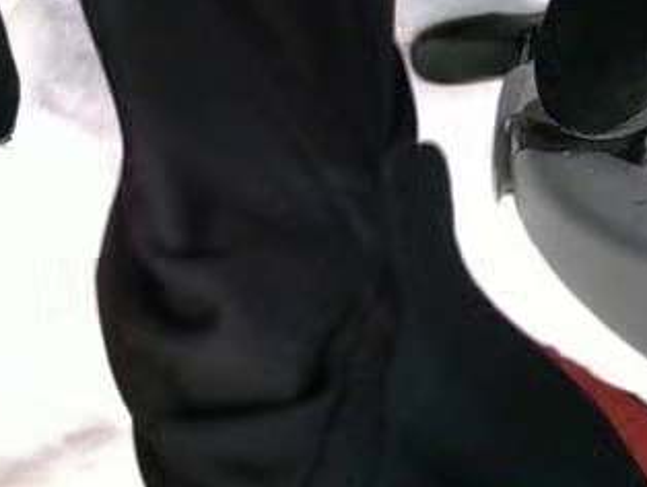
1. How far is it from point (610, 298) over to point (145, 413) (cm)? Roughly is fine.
I get 30 centimeters.
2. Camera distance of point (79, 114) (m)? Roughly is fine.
Around 0.90 meters.
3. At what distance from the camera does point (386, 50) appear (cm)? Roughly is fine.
Its depth is about 18 centimeters.
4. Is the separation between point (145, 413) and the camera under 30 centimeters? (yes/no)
Yes
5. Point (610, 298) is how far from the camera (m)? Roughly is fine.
Close to 0.39 meters.
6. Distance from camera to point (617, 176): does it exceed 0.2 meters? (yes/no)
Yes
